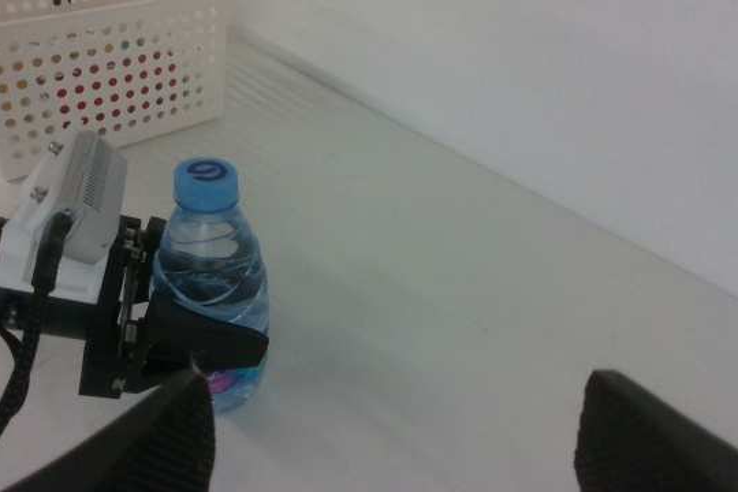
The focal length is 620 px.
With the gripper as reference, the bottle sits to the left.
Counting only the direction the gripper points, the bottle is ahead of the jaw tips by 191 millimetres.
